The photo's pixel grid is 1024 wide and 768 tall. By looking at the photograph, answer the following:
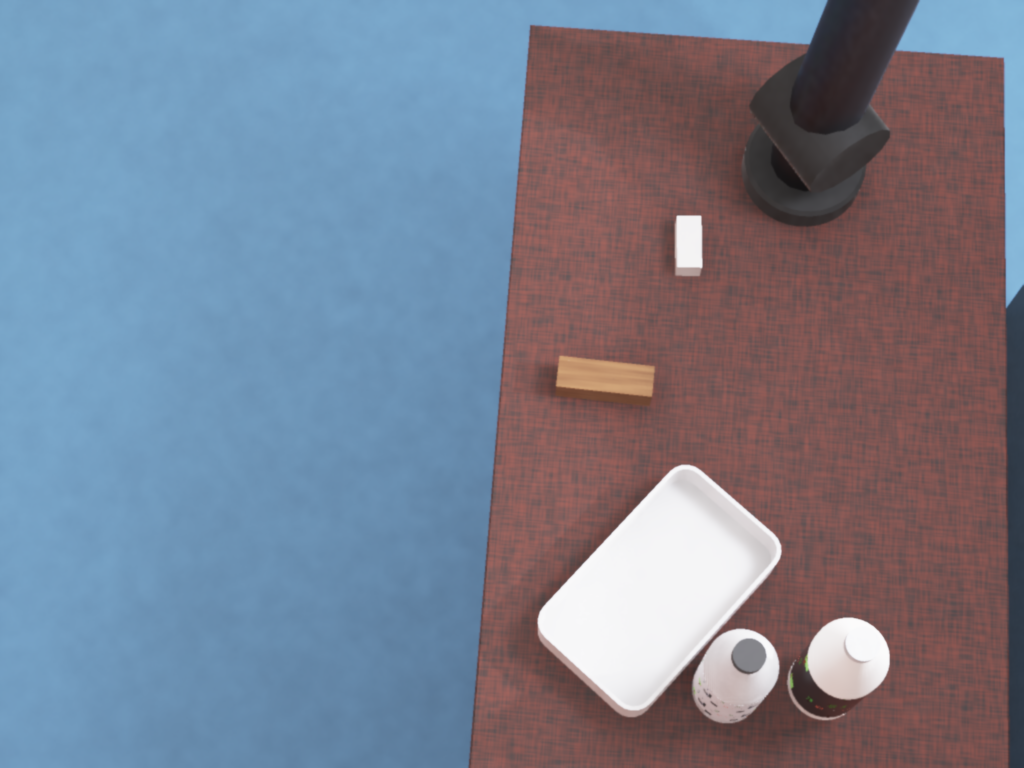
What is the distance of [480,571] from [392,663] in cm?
17.9

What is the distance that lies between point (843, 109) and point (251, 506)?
1.222 meters

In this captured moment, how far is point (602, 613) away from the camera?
5.985 ft

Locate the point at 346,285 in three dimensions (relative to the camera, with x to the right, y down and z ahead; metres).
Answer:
(-0.247, -0.147, 2.782)

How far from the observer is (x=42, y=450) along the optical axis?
106.31 inches

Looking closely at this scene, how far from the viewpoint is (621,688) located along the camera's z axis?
5.909ft

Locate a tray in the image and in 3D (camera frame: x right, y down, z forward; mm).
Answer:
(658, 590), at (144, 203, 1832)

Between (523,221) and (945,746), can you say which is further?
(523,221)

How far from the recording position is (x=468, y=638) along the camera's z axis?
2.615 metres

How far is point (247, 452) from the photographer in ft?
8.858

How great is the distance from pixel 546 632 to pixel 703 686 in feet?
0.585

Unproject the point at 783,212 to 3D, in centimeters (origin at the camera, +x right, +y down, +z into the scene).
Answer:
(28.2, -17.8, 193.2)

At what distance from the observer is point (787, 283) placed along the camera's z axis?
1.938 m

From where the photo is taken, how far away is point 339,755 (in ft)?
8.409

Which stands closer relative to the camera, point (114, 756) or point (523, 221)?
point (523, 221)

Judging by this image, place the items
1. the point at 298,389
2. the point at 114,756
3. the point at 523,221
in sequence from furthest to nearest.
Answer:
the point at 298,389 → the point at 114,756 → the point at 523,221

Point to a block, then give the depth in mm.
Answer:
(688, 246), 1924 mm

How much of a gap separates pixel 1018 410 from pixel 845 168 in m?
0.889

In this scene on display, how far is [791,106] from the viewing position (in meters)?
1.821
